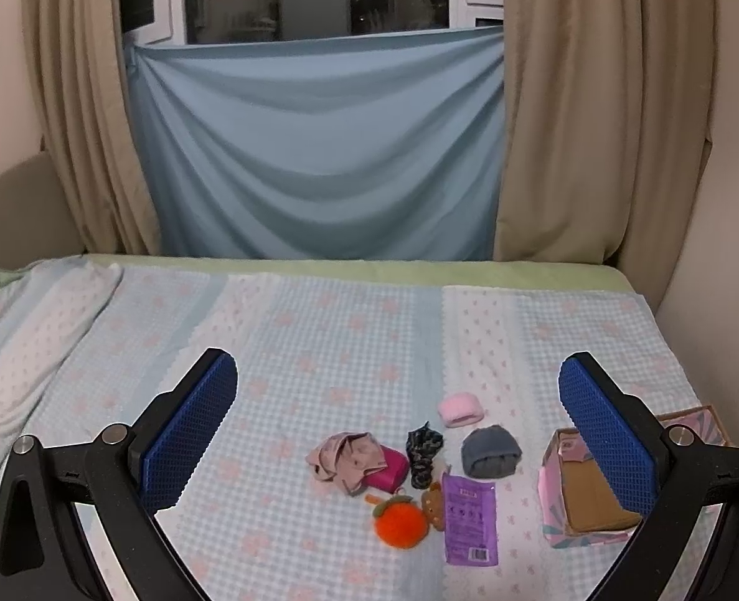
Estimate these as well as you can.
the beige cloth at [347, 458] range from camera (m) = 0.518
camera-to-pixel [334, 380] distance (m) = 0.716
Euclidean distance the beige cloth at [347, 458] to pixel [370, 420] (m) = 0.126
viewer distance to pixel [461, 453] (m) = 0.555
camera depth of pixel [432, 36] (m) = 0.835
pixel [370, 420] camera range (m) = 0.638
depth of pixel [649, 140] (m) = 0.689
